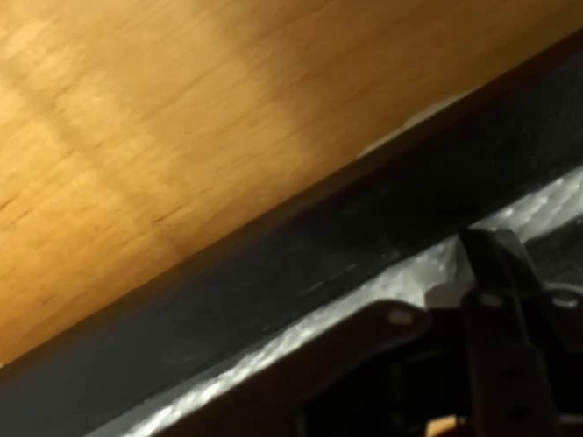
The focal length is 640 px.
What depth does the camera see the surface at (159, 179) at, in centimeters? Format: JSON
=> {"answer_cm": 22.1}
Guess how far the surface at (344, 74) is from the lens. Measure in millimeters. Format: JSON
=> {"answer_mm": 199}
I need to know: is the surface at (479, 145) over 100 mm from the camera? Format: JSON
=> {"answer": true}
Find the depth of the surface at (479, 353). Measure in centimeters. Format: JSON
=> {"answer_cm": 10.0}
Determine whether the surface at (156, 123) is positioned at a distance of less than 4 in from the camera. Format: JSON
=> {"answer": false}
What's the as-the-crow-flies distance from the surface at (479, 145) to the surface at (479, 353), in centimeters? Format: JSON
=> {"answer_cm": 6.3}
